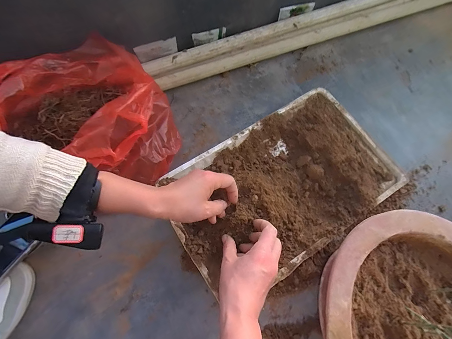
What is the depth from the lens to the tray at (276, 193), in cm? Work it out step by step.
Edge pixels: (186, 253), (369, 136)
Actual size parallel to the image plane ≈ 38.0 cm
Size in pixels = sqrt((369 - 186)^2 + (253 - 136)^2) = 217 px
Focal length ≈ 230 px
Depth = focal length * actual size / size in pixels = 230 * 38.0 / 217 = 40.3 cm
